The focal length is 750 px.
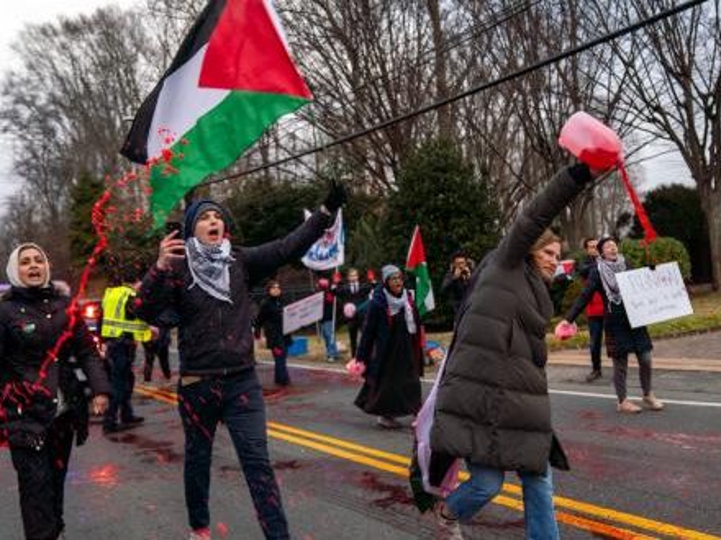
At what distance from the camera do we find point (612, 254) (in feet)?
27.2

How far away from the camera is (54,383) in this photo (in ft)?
14.1

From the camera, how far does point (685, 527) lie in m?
4.31

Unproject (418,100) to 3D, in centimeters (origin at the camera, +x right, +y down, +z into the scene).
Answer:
(160, -468, 2078)

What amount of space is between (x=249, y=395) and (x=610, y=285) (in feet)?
16.6

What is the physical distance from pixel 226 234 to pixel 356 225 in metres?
20.9

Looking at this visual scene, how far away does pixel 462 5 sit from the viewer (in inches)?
761

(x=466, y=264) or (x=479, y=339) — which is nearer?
(x=479, y=339)

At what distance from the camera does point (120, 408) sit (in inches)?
369

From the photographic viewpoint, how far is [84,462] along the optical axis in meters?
7.23

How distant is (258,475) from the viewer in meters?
3.90

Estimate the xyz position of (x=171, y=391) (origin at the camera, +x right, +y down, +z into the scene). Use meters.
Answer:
(-3.09, 2.00, 12.36)

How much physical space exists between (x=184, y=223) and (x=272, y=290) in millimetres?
8823

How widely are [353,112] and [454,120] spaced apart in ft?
10.0

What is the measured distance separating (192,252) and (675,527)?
124 inches

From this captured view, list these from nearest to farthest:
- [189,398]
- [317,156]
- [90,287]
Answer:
1. [189,398]
2. [317,156]
3. [90,287]

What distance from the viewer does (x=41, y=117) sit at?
40211 millimetres

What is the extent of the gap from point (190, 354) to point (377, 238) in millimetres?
16119

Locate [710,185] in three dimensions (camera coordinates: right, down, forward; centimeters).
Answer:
(860, -208, 1847)

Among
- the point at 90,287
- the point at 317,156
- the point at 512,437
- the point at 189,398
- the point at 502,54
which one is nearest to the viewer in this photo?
the point at 512,437

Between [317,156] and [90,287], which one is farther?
[90,287]

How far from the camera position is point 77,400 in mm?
4433

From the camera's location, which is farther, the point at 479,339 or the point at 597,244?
the point at 597,244
